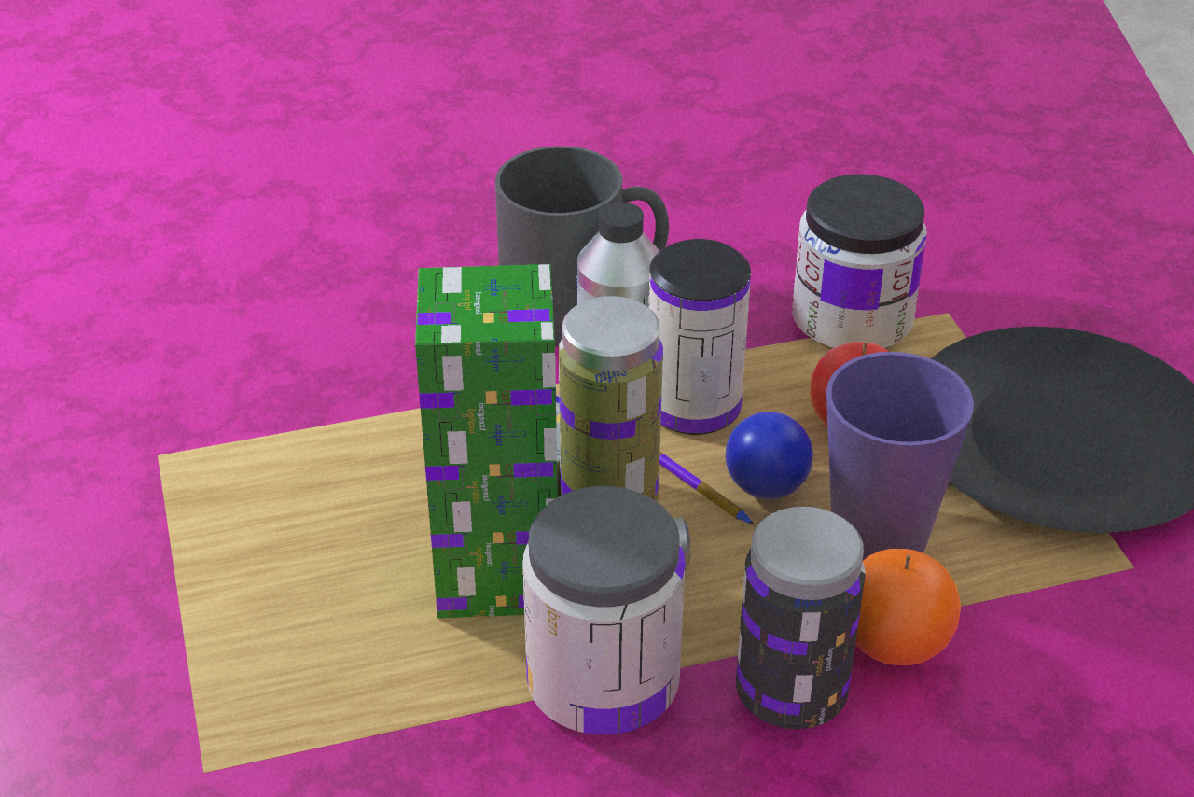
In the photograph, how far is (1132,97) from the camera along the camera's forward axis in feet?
5.086

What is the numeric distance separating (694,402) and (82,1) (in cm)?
84.4

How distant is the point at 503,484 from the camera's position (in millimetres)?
1003

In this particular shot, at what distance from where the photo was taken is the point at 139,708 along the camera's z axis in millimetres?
1017

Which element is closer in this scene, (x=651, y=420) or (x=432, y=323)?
(x=432, y=323)

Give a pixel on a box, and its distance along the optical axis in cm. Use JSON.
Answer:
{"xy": [485, 426], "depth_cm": 97.4}

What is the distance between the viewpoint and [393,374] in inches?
49.29

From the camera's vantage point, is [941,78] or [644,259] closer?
[644,259]

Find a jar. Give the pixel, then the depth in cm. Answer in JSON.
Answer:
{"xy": [799, 617], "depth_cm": 94.0}

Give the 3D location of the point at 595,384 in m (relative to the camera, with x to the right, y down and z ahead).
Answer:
(-0.001, -0.009, 1.043)

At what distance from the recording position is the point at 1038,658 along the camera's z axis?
1.048 m

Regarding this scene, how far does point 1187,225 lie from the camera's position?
1398 mm

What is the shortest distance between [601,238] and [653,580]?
32.8 centimetres

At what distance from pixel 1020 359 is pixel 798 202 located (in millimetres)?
257

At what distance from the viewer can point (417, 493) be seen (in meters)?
1.157

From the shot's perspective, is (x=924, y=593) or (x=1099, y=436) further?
(x=1099, y=436)

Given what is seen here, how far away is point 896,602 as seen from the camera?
1.003 metres

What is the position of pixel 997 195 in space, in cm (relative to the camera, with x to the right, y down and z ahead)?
(32.6, -16.5, 143.0)

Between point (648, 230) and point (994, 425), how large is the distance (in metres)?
0.333
